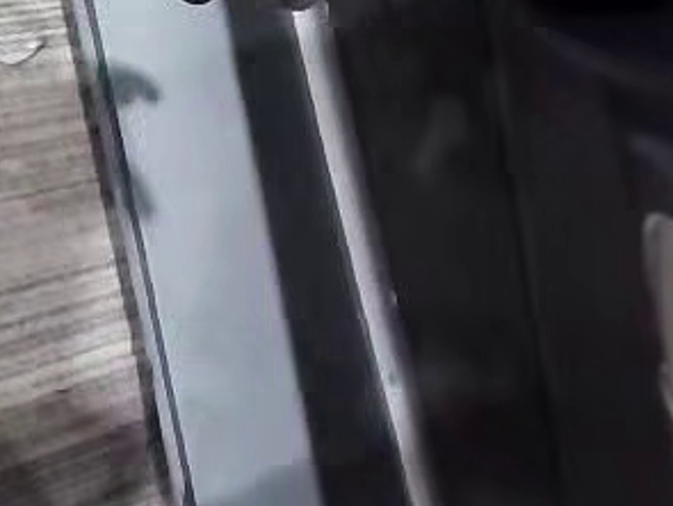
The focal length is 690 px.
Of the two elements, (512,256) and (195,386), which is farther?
(512,256)

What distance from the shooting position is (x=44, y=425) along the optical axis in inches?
23.65

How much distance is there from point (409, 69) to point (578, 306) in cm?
22.8

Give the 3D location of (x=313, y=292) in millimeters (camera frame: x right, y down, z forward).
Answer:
(-18, 29, 534)

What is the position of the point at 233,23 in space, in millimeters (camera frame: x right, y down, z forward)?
(-77, -172, 500)

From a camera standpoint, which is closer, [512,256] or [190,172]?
[190,172]

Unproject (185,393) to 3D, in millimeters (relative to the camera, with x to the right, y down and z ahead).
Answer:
(-107, 98, 503)

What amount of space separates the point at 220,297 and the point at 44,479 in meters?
0.25

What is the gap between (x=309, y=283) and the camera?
532 millimetres

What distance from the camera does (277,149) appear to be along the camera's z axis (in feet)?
1.69

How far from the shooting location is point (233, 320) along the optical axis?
20.11 inches

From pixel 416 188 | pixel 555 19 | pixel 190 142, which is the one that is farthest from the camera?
pixel 416 188

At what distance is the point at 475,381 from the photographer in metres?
0.60

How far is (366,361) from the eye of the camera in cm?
55.6

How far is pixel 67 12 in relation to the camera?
1.860 ft

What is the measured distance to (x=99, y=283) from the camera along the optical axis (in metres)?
0.61

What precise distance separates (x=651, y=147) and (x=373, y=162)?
0.47m

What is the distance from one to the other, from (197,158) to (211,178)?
18 mm

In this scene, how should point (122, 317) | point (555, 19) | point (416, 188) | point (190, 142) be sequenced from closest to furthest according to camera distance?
point (555, 19), point (190, 142), point (416, 188), point (122, 317)

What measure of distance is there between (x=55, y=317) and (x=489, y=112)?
410 mm

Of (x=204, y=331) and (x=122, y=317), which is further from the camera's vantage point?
(x=122, y=317)

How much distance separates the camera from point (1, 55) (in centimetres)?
55.1

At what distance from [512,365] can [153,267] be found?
314 millimetres
